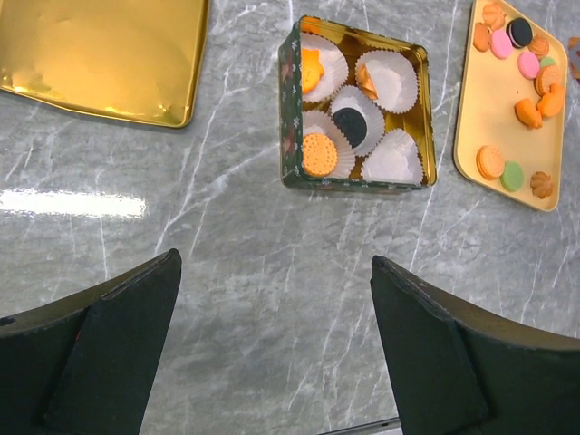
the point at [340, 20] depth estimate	44 cm
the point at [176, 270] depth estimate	15 cm
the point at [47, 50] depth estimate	31 cm
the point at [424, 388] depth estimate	9 cm
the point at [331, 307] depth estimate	39 cm
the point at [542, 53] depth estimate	58 cm
